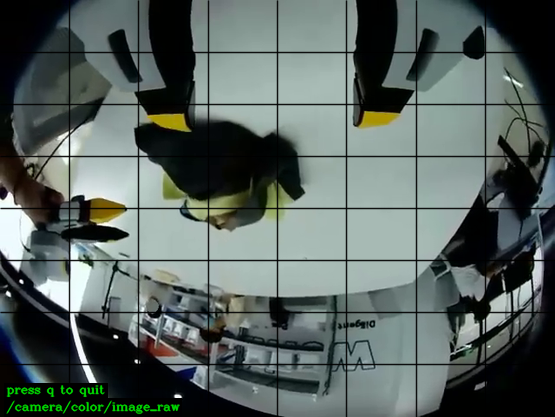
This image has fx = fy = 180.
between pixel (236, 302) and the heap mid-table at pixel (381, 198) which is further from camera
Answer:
pixel (236, 302)
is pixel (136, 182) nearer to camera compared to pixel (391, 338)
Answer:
yes
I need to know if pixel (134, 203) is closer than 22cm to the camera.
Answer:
no
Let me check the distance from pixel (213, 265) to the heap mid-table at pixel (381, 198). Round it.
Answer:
63cm
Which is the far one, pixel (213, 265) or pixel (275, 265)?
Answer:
pixel (213, 265)
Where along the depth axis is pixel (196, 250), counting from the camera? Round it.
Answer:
58cm
